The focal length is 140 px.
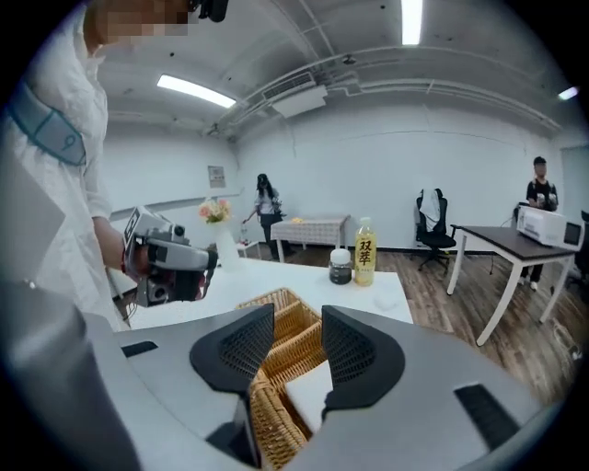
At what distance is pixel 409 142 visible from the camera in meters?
1.595

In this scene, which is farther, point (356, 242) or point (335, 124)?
point (335, 124)

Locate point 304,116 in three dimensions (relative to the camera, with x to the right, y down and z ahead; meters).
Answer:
(0.192, -2.422, 2.256)

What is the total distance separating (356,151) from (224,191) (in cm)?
301.5

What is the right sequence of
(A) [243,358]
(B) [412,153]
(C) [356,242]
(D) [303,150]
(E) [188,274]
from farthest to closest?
1. (D) [303,150]
2. (B) [412,153]
3. (C) [356,242]
4. (E) [188,274]
5. (A) [243,358]

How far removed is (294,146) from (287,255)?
2.204 m

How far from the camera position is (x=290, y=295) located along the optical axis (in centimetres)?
29.4

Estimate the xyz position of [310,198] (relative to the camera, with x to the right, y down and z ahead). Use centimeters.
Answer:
(32.0, -78.3, 270.0)

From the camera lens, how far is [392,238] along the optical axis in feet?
7.098

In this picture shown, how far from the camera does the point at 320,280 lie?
1.552 ft

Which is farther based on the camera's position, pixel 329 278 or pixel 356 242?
pixel 329 278

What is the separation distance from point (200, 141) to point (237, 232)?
7.916 feet

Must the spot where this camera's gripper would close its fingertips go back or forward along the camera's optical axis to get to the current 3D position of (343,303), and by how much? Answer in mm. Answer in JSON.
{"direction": "forward", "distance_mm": 238}

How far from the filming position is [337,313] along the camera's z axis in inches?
3.59

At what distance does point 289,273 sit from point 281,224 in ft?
4.684

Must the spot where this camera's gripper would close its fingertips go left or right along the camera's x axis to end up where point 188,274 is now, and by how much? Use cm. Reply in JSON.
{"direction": "left", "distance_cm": 13.7}

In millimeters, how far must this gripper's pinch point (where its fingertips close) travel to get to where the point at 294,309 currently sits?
174

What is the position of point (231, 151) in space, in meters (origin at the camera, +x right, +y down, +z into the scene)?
(-1.674, -2.290, 3.160)

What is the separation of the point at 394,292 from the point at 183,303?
26.41 inches

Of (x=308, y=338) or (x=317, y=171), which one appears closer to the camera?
(x=308, y=338)

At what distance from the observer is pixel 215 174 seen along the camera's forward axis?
2.865 metres

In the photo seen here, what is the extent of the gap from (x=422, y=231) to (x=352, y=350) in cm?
245.9

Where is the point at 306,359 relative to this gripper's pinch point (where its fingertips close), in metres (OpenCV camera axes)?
(0.028, 0.167, 0.096)

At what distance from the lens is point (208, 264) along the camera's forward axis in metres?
0.141

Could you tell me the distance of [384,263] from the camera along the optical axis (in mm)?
1910

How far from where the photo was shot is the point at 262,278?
0.526 m

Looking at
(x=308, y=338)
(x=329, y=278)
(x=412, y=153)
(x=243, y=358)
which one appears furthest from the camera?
(x=412, y=153)
